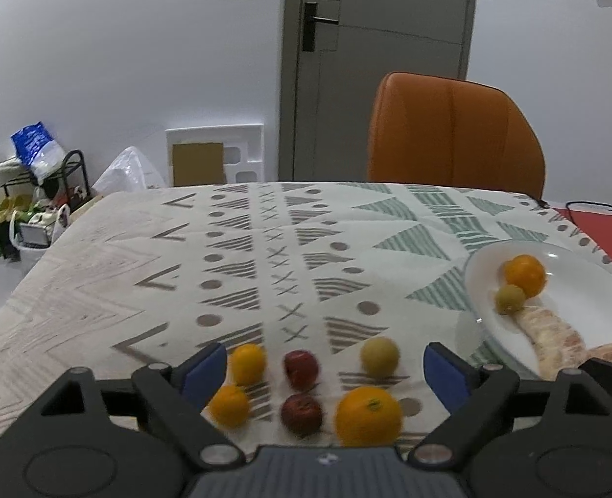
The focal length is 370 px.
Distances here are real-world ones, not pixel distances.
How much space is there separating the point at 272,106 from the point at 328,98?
0.255m

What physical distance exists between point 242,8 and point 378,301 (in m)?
1.527

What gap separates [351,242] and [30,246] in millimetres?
1604

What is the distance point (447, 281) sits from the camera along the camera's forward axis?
319 mm

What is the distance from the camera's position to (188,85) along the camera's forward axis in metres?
1.470

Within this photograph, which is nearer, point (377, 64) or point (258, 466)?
point (258, 466)

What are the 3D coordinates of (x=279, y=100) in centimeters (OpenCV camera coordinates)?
(-12.4, -66.7, 154.8)

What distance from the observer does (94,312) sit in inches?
10.49

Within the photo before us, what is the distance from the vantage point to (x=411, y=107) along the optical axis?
697 millimetres

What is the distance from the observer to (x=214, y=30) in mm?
1353

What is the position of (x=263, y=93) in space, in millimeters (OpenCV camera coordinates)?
(-198, -697, 1526)

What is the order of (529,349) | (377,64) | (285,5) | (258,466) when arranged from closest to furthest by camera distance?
1. (258,466)
2. (529,349)
3. (285,5)
4. (377,64)

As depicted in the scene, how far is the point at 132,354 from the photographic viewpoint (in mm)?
231

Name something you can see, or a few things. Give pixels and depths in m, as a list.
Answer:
- yellow-green fruit (380,357): 0.225 m
- big orange (368,415): 0.174 m
- white plate (590,287): 0.284 m
- small green fruit (510,298): 0.266 m
- patterned table (135,267): 0.325 m

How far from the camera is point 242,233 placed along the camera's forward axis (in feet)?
1.262

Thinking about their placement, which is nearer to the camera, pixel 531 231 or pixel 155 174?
pixel 531 231

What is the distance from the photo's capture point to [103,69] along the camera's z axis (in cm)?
136.0

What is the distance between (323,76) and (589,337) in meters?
1.532
